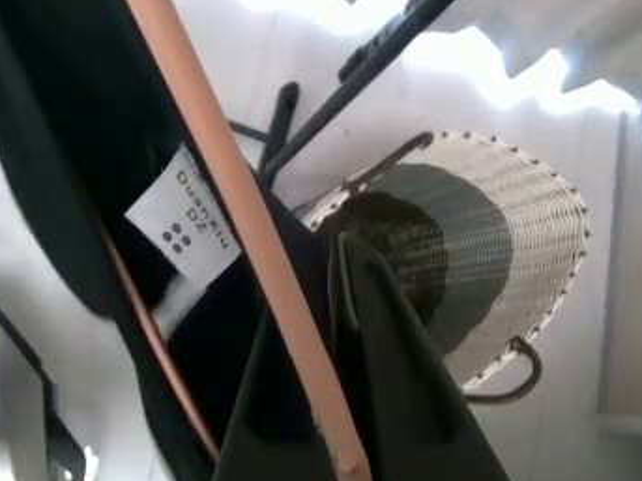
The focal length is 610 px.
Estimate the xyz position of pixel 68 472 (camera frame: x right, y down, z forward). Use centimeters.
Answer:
(-35.7, 32.7, 80.7)

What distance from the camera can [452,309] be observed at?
1.049 meters

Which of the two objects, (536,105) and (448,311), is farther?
(536,105)

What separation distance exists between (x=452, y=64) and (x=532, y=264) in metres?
0.572

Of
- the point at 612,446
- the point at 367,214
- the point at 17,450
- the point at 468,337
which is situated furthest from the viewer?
the point at 612,446

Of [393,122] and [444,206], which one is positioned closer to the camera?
[444,206]

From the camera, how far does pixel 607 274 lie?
1.446 meters

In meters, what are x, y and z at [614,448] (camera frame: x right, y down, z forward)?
(0.656, 0.467, 1.371)

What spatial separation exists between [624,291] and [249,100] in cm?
93.2

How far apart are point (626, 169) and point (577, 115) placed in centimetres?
17.4

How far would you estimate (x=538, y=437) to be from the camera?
1308 mm

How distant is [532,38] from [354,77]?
0.680 metres

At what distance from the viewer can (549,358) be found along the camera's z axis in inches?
53.17

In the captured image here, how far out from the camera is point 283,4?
1216 mm

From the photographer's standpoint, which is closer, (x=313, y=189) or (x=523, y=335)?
(x=523, y=335)

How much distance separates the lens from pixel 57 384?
3.217ft

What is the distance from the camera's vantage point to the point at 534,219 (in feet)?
3.133

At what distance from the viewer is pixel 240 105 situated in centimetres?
116.9

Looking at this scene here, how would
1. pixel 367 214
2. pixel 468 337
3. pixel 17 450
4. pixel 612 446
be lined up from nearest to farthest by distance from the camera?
pixel 17 450 → pixel 468 337 → pixel 367 214 → pixel 612 446

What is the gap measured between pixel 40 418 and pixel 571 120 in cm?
129.3

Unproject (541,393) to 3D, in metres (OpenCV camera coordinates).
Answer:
(0.476, 0.334, 1.329)

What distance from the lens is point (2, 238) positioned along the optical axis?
98.9 centimetres

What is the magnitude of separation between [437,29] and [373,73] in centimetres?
65.1
